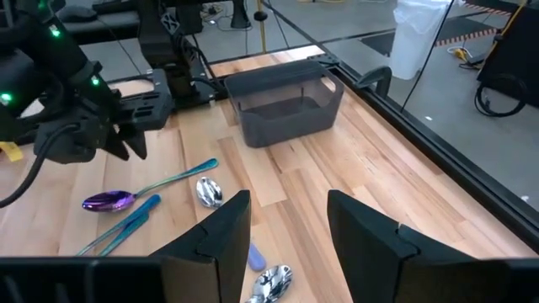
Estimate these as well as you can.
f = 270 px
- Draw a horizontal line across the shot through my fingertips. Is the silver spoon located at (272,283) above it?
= no
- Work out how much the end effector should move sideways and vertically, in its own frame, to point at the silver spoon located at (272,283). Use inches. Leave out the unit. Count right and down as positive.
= [-0.2, 7.4]
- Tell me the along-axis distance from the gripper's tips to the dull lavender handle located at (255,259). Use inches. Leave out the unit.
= 6.9
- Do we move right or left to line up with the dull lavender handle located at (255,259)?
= left
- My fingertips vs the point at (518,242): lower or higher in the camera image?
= higher
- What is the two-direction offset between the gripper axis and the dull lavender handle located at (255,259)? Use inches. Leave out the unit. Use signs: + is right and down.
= [-1.0, 7.3]
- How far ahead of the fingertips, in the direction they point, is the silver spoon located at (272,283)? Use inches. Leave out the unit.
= 5.4
